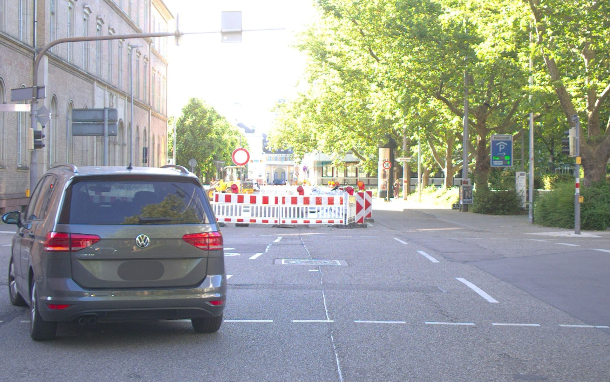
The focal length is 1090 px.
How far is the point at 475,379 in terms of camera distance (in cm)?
837

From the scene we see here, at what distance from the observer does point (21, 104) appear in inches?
1416

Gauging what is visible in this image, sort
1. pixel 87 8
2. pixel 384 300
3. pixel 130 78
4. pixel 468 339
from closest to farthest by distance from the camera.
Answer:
pixel 468 339 < pixel 384 300 < pixel 87 8 < pixel 130 78

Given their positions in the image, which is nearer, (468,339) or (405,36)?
(468,339)

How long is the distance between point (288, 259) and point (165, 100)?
56301 millimetres

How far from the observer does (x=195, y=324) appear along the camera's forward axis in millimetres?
9368

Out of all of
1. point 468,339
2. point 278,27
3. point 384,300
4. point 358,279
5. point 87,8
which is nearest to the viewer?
point 468,339

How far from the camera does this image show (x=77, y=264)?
9.09 m

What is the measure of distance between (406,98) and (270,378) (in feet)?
181

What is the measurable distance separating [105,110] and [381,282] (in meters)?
29.4

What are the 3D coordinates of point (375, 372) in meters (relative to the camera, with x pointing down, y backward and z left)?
(1.43, -8.50, -0.57)

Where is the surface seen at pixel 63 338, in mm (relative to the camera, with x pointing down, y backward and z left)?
(1309, -9495, 2093)

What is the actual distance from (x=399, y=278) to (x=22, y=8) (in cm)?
2374

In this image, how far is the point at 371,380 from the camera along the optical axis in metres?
8.18

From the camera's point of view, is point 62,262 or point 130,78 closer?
point 62,262

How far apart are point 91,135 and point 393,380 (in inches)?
1569

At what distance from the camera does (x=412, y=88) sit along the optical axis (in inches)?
2384

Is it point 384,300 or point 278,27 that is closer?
point 384,300

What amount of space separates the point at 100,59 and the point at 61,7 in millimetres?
8225

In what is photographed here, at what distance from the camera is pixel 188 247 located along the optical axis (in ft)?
30.6

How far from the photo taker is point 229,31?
3025 cm

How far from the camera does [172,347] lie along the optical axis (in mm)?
9720

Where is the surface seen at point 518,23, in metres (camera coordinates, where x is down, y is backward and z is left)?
(-4.89, -32.84, -6.49)
